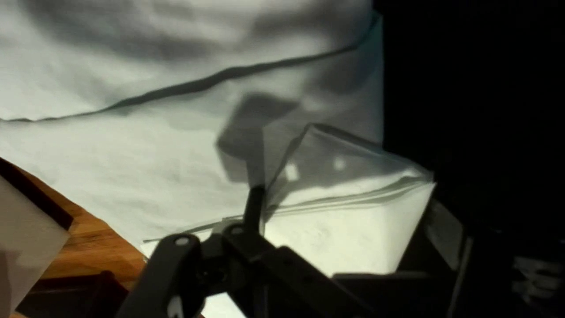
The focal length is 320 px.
Can you tell how far point (291, 182) is from the camera?
[A] 155 mm [B] 83 mm [C] 287 mm
Answer: A
What is the range offset of point (352, 165) behind point (163, 269)?
[A] 174 mm [B] 46 mm [C] 89 mm
Answer: B
What is the distance between the camera and point (101, 229)?
[A] 2854 mm [B] 1449 mm
Answer: B
Report the depth value at point (444, 218).
[A] 139 mm [B] 76 mm
Answer: A
What depth would a depth sensor at the camera report for point (65, 293)?
[A] 1677 mm [B] 420 mm [C] 840 mm [D] 3351 mm
Answer: A
